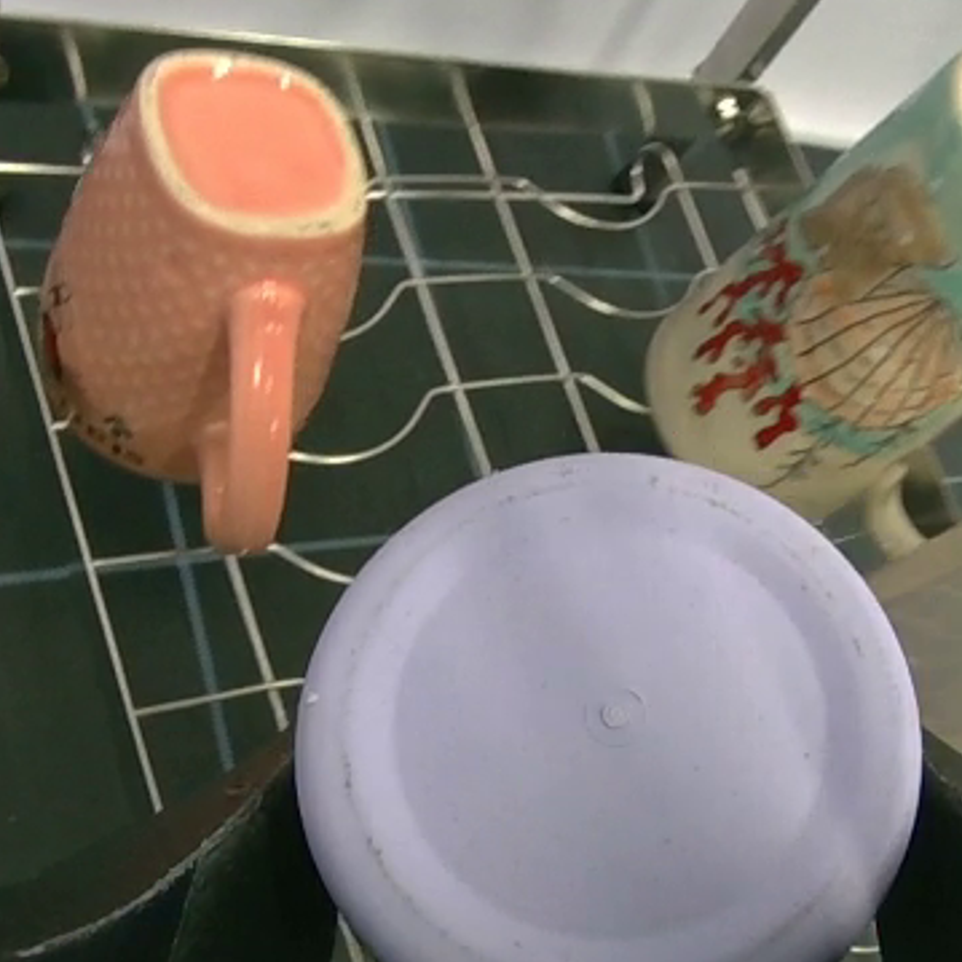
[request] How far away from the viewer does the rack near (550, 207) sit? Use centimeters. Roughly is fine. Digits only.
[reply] 43
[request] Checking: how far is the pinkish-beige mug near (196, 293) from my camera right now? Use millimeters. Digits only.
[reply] 209
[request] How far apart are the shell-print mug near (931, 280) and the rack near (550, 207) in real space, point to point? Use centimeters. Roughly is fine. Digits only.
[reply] 22
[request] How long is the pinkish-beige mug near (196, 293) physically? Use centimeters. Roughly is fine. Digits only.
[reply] 10
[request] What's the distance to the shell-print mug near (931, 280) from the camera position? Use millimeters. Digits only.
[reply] 268
